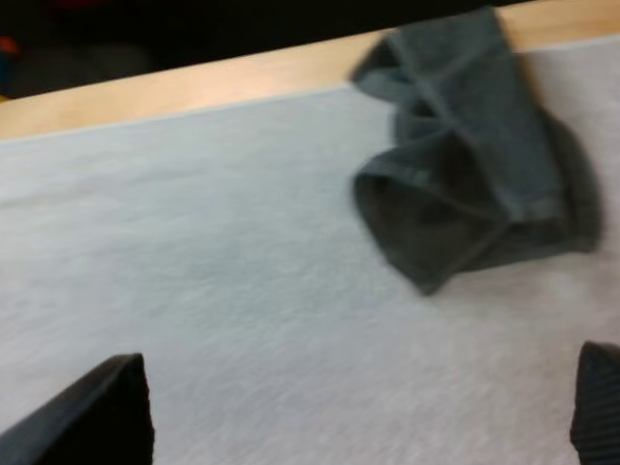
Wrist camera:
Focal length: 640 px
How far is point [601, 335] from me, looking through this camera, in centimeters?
Approximately 36.8 centimeters.
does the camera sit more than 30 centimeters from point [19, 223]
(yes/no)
yes
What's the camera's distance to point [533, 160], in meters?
Estimated at 0.406 meters.
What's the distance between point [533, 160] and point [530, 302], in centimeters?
About 9.0 centimeters apart.
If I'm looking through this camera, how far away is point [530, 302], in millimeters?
Somewhere near 393 millimeters.
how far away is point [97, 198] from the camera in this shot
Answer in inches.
About 23.5 inches.
